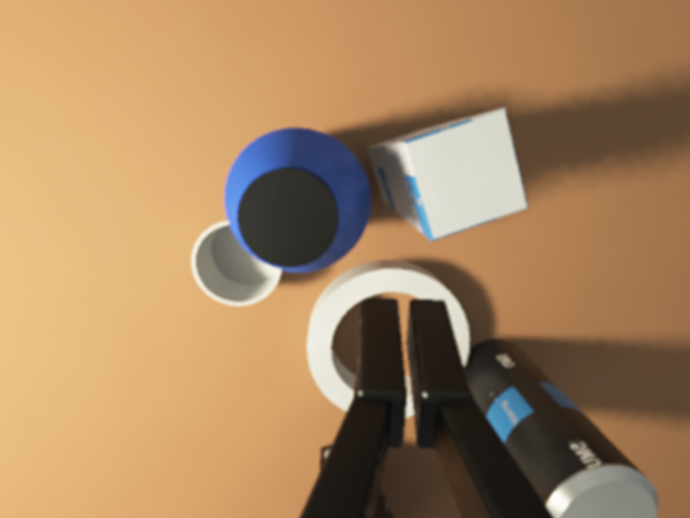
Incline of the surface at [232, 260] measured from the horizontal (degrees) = 0
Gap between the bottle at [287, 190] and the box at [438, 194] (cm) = 1.2
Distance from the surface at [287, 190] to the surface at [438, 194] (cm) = 4.9
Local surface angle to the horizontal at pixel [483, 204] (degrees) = 0
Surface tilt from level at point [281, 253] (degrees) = 0
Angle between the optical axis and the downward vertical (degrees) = 14
